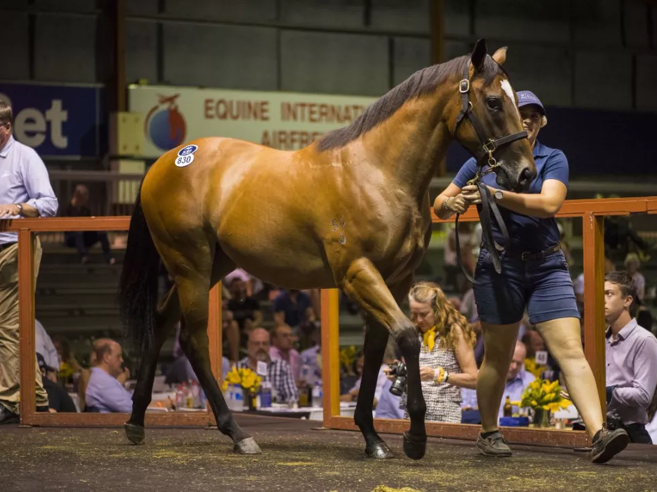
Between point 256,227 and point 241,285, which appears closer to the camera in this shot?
point 256,227

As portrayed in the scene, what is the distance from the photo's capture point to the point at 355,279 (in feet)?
30.5

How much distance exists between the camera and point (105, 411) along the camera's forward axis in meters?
15.1

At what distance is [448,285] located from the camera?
28379 mm

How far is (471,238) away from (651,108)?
14.2 metres

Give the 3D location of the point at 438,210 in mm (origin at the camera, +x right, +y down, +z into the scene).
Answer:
(491, -158, 9673)

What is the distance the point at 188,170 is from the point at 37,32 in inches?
836

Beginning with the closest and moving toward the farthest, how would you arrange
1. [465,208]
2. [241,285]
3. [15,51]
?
[465,208]
[241,285]
[15,51]

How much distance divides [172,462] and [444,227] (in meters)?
19.9

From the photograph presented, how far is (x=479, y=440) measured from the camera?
33.1ft

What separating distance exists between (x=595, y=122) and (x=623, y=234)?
10.7 m

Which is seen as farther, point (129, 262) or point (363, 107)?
point (363, 107)

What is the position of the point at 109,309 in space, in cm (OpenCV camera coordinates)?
(-250, 72, 2470)

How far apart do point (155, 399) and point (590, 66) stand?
23.8 metres

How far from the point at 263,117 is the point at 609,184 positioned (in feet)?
19.7

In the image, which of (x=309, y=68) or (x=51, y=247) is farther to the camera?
(x=309, y=68)

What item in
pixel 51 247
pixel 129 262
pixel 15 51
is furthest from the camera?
pixel 15 51

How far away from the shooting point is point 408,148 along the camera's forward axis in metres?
9.39

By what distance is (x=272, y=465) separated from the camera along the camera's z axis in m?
9.37

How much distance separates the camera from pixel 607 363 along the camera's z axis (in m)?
11.6

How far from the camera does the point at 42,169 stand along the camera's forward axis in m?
13.1

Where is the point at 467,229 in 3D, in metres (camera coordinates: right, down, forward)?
(1.91, -0.22, 29.91)

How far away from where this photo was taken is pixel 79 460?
9.73 metres
